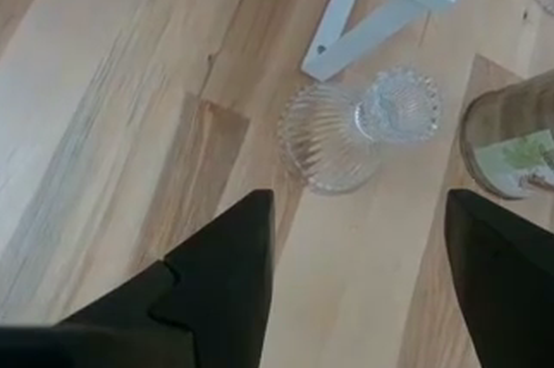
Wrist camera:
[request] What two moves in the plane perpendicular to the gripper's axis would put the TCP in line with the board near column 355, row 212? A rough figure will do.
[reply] Move the gripper 0.01 m to the right and 0.11 m down.
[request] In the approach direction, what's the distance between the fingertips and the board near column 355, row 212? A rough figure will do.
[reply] 0.19 m in the pointing direction.
